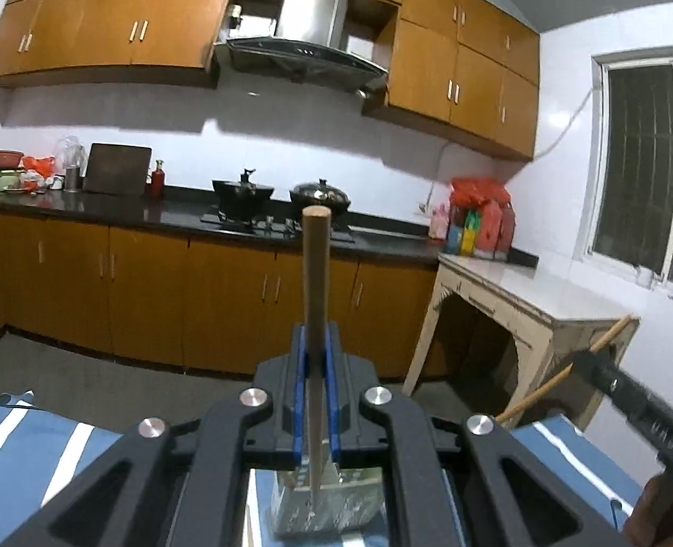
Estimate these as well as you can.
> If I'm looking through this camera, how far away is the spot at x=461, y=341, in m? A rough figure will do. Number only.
1.8
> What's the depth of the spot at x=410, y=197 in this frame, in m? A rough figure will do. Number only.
2.1
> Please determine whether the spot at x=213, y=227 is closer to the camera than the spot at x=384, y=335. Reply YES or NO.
YES
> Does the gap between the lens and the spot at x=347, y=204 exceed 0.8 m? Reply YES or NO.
YES
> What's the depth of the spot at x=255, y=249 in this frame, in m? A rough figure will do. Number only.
1.4
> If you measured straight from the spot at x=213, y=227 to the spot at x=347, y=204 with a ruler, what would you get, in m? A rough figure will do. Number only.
0.7
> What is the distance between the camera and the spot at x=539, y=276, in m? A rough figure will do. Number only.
1.5
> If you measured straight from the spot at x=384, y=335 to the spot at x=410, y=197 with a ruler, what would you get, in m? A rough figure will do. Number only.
0.9
